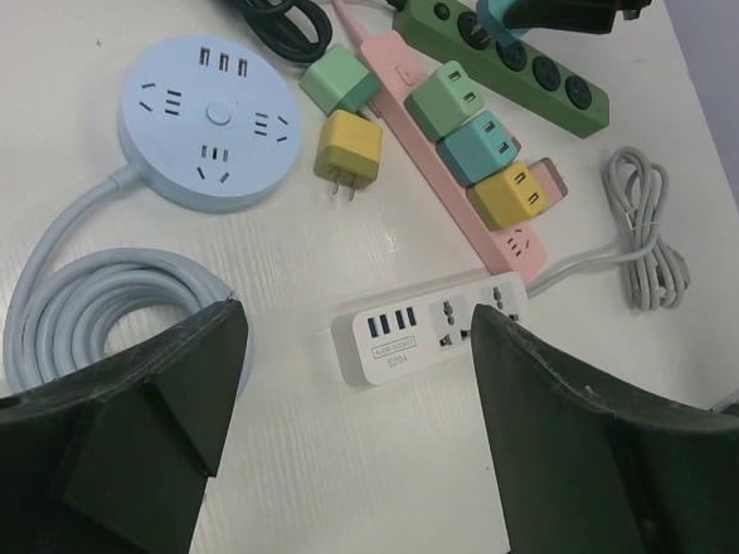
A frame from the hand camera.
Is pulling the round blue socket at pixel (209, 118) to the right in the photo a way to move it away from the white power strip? no
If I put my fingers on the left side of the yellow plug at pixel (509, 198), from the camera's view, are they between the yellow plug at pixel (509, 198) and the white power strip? yes
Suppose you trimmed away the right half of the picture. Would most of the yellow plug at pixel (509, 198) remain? no
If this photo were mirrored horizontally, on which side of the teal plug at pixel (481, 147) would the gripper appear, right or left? right
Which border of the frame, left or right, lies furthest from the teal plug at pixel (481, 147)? left
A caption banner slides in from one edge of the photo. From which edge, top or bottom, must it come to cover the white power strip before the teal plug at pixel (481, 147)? bottom
